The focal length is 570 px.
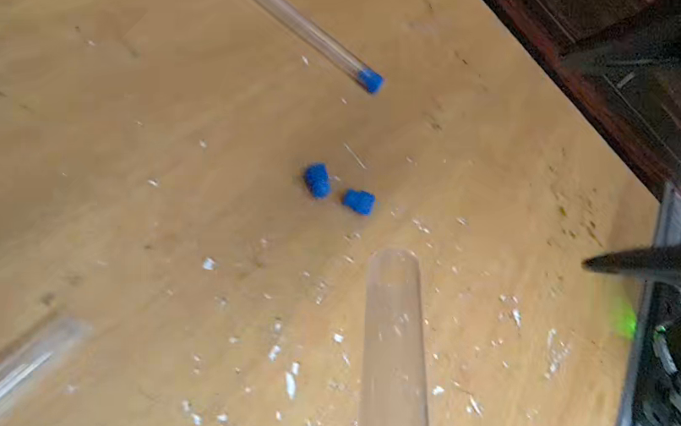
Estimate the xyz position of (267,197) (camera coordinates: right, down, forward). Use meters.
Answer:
(-0.047, -0.010, 0.393)

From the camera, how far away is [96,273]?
31.0 cm

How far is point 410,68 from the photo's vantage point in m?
0.565

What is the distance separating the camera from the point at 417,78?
1.855 ft

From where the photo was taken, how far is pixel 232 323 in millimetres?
336

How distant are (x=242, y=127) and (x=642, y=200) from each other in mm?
553

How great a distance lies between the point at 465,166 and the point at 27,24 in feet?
1.189

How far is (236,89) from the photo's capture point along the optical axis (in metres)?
0.427

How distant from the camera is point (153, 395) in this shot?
0.968ft

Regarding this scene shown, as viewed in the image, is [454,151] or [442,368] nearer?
[442,368]

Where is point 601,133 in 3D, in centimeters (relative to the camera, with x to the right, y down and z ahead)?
(37.4, -10.7, 78.1)

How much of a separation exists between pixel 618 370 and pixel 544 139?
25.6 cm

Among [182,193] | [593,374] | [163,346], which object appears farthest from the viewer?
[593,374]

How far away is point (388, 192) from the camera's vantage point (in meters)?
0.459

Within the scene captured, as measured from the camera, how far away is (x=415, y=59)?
57.9 cm

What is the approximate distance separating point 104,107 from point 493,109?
0.409m

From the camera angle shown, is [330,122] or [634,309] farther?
[634,309]

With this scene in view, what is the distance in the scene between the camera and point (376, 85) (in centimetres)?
50.8

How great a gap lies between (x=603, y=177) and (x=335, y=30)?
380 mm

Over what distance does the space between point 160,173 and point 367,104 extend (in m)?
0.208

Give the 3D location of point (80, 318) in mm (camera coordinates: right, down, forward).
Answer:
(-127, 49, 295)

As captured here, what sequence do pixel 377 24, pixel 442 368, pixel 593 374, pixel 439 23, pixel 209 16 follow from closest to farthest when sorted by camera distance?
1. pixel 442 368
2. pixel 209 16
3. pixel 593 374
4. pixel 377 24
5. pixel 439 23

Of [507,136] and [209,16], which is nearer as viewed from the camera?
[209,16]
